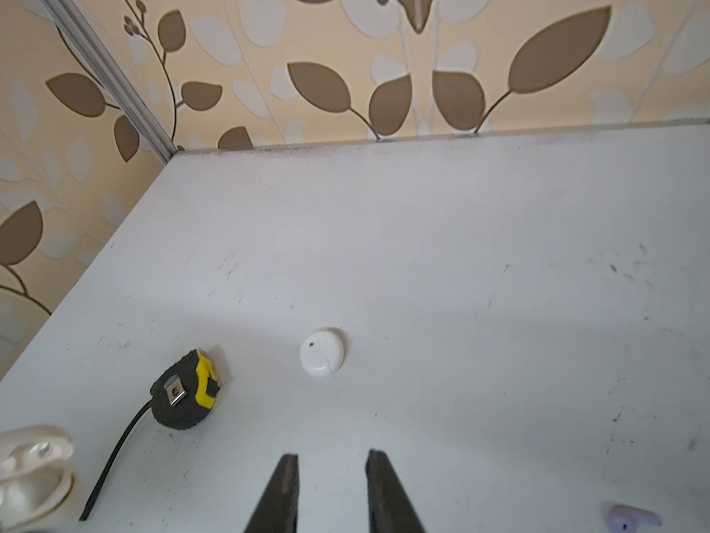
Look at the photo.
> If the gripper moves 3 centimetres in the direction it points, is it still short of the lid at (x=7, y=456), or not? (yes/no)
yes
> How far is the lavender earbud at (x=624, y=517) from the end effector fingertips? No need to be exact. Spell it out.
twenty-seven centimetres
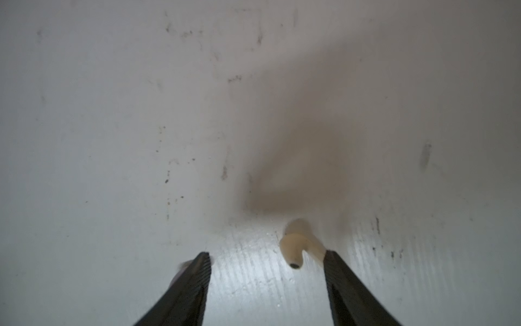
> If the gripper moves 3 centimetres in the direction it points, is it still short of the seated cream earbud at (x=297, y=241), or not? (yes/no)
no
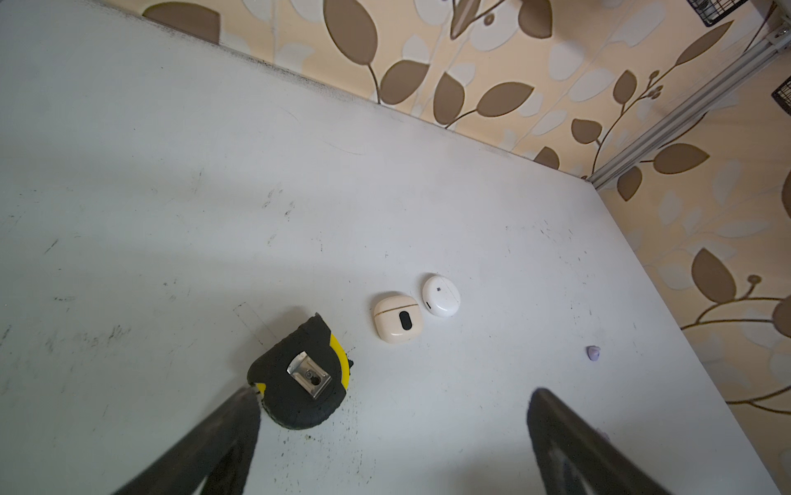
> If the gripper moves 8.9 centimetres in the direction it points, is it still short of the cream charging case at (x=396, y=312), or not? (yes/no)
yes
